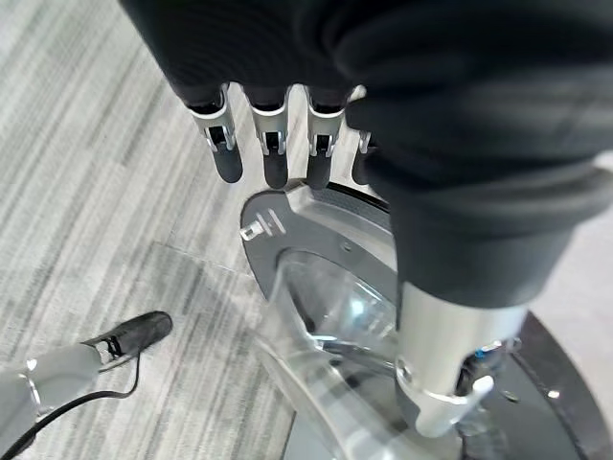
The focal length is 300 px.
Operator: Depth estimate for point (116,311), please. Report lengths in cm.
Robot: About 58.3 centimeters
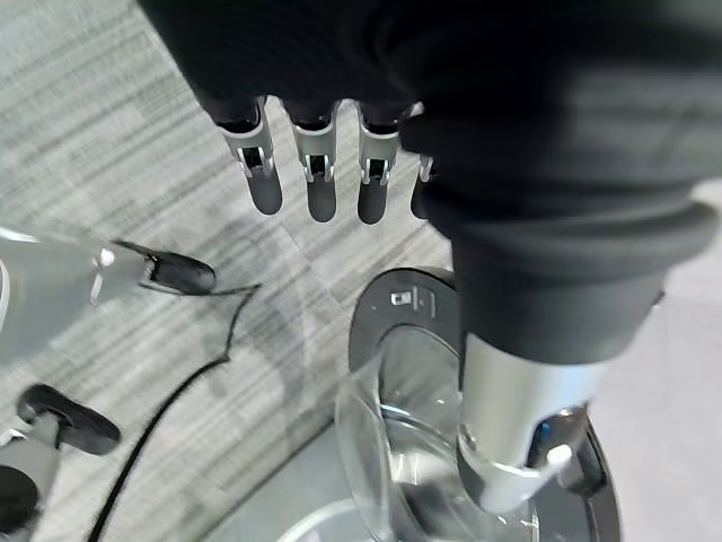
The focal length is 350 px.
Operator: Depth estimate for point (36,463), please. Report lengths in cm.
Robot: About 49.7 centimeters
